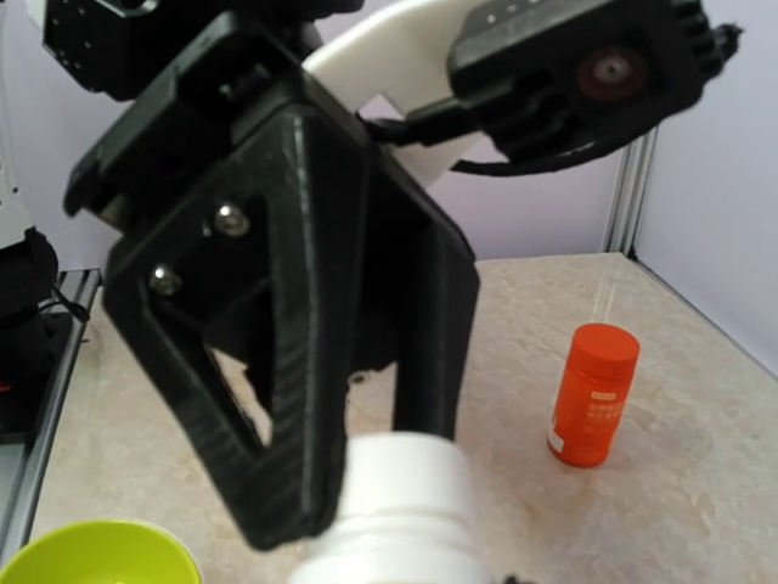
> With the gripper opened to 5in, will the orange-red bottle at 603,355 fit between the fingers? Write 1 for yes and 0 for no.
1
> Camera-to-white bottle at 401,529 range? Answer in inches.
Approx. 3.3in
> Distance of the orange-red bottle at 603,355 relative to the white bottle at 401,529? Answer in inches.
Approx. 15.1in
